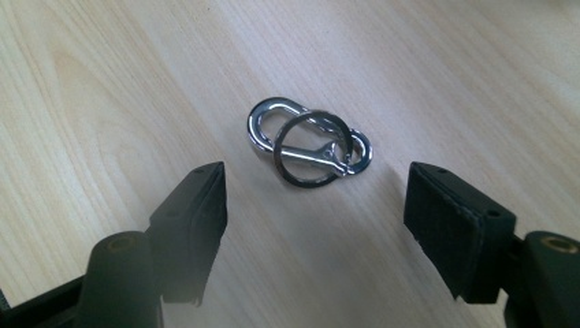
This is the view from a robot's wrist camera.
How wide is the shiny metal snap clip where the fingers would close on it (meters)? Format: JSON -> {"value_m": 0.030}
What would a ruler say the shiny metal snap clip is, lengthwise (meters)? Format: JSON -> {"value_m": 0.047}
